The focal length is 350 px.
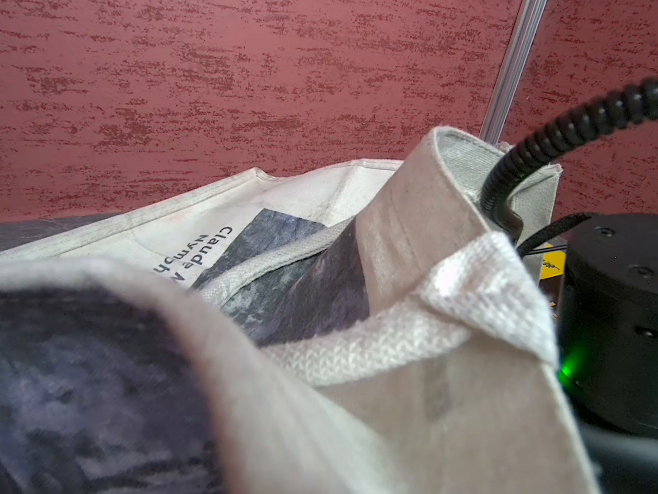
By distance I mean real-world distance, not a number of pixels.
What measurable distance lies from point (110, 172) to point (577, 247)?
22.35 inches

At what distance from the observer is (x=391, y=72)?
63.9 centimetres

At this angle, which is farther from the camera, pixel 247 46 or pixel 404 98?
pixel 404 98

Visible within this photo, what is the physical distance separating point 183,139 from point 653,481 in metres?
0.57

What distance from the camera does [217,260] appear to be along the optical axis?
0.811 ft

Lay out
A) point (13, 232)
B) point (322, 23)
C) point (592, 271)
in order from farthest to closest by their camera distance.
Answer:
point (322, 23), point (13, 232), point (592, 271)

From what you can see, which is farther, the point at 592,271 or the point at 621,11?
the point at 621,11

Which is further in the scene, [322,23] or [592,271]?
[322,23]

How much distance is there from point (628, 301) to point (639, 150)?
2.250 ft

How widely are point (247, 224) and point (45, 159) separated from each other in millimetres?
381

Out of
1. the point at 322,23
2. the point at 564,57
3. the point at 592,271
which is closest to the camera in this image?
the point at 592,271

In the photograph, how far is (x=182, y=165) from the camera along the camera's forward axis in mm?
545

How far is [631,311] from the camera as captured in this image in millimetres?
122

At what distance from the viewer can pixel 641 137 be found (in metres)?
0.61

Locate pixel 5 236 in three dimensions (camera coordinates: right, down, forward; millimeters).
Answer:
(-415, -13, 424)

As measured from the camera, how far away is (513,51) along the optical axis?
2.450 feet

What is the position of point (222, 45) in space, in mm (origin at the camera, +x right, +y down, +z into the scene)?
(-156, -276, 483)

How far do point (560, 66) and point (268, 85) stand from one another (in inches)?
23.36

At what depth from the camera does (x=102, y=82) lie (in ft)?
1.44

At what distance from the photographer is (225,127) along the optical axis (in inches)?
21.45

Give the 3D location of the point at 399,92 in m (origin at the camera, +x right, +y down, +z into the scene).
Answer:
(0.137, -0.284, 0.670)

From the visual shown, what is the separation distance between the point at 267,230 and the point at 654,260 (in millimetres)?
215

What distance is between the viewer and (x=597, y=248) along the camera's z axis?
0.450ft
